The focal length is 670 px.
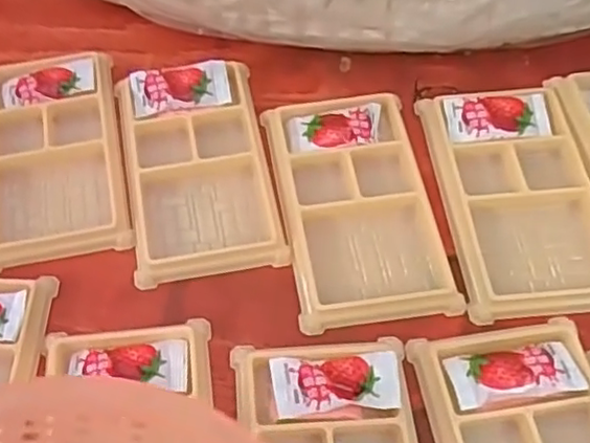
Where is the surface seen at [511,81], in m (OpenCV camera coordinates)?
(0.125, -0.082, 0.410)

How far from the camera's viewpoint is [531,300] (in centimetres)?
33.9

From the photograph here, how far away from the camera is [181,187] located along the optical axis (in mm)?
362

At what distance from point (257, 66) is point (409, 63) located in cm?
9.1

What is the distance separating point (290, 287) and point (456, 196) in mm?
99

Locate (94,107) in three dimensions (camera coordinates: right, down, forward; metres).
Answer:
(-0.116, -0.066, 0.379)

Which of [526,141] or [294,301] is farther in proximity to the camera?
[526,141]

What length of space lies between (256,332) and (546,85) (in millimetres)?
219

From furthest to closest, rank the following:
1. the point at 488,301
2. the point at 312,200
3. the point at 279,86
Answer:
the point at 279,86 → the point at 312,200 → the point at 488,301

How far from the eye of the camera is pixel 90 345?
31.2 centimetres

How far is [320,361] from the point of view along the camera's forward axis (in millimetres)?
310

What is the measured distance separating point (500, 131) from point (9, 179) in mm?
272

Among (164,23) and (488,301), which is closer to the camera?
(488,301)

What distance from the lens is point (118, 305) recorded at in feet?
1.080

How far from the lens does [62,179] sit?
0.361 m

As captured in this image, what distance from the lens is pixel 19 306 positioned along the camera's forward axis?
313 millimetres

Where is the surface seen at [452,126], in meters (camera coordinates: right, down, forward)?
(0.086, -0.052, 0.382)

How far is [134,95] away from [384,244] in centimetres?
16.6

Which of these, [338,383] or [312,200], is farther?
[312,200]

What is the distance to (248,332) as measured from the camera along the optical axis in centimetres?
32.9

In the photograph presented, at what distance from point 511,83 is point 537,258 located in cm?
11.3

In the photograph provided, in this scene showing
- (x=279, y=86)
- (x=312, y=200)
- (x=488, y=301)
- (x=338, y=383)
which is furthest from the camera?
(x=279, y=86)

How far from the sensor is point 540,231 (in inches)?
14.28
